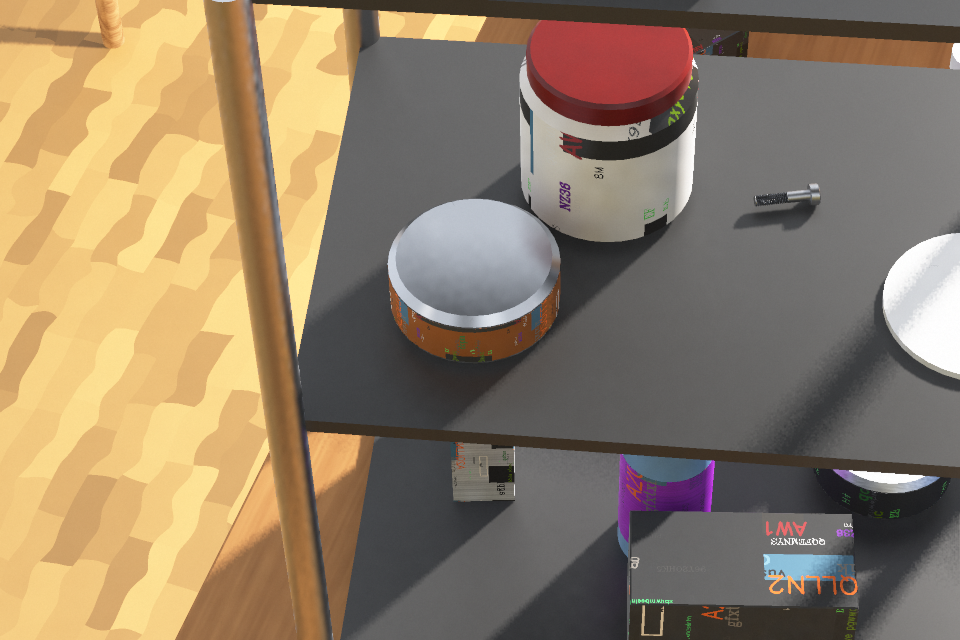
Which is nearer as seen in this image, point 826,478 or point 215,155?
point 826,478

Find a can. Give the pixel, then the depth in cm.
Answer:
(474, 280), 119.2 cm

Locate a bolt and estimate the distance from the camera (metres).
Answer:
(791, 197), 1.260 metres

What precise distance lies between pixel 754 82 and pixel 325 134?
1.74 m

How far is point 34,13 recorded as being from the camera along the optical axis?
318.6 cm

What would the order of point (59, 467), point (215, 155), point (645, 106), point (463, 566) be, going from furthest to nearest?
point (215, 155) > point (59, 467) > point (463, 566) > point (645, 106)

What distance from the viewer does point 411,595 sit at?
1.45 m

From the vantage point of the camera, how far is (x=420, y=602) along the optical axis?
4.750 feet

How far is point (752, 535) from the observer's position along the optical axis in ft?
4.52

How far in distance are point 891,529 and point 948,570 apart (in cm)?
4.3

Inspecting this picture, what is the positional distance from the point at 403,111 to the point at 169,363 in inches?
59.96

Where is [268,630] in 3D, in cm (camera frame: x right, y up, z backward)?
(-12.5, -18.3, -144.9)

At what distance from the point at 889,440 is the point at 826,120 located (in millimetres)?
215

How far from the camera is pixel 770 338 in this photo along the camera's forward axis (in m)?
1.21

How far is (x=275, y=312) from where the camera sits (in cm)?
111.0

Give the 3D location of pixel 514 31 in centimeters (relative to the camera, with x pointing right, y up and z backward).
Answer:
(2.5, 20.9, -177.7)

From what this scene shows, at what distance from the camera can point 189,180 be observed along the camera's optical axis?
298.5 centimetres

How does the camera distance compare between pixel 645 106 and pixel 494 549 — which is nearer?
pixel 645 106

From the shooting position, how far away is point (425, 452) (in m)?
1.52
